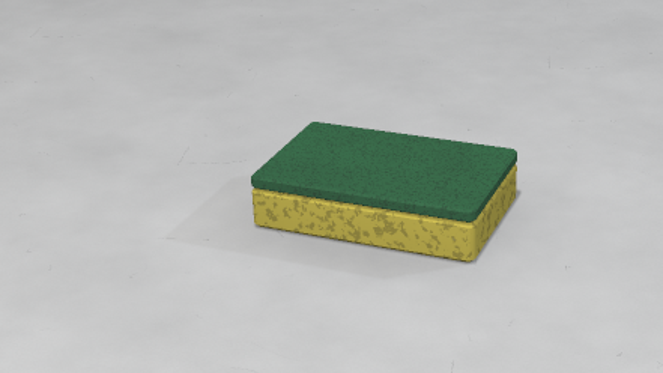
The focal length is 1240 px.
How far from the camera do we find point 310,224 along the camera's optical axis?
1.830ft

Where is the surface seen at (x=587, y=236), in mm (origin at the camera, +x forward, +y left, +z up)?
(552, -114, -23)

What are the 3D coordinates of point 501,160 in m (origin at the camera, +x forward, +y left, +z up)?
(0.567, -0.078, 0.012)

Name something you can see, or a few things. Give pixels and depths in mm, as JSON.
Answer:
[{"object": "sponge", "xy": [387, 190], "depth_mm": 543}]

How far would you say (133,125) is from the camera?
0.687 meters

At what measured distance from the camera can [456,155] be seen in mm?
573

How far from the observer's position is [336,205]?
54.8cm

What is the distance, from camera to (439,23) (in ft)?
2.720

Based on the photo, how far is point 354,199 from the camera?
543 millimetres

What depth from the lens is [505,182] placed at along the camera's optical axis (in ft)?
1.849

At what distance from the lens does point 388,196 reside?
1.762 feet

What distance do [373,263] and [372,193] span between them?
31 mm
